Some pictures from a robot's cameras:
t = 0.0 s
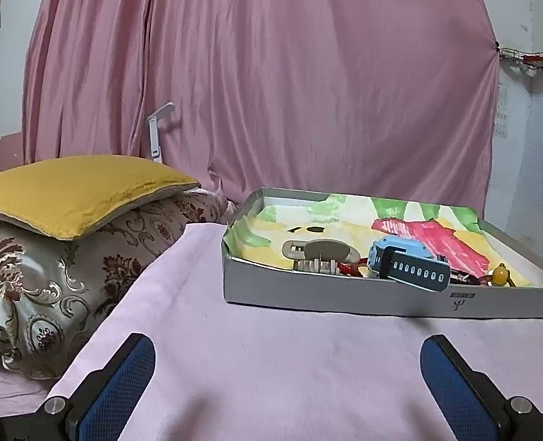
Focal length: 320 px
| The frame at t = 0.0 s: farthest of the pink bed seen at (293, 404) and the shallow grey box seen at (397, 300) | the shallow grey box |
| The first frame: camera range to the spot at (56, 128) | 1.42 meters |
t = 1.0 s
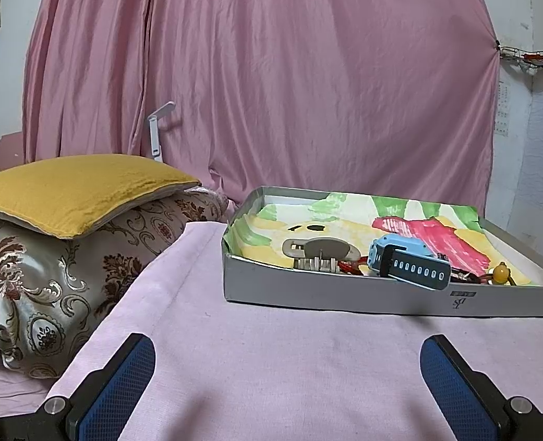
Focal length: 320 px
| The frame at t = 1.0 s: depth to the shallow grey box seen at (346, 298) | 0.22 meters |
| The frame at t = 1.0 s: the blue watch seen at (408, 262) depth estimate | 0.19 meters |
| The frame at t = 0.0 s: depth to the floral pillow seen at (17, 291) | 0.35 meters |
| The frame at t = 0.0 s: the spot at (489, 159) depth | 1.22 meters |
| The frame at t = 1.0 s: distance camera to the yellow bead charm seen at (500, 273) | 0.26 meters |
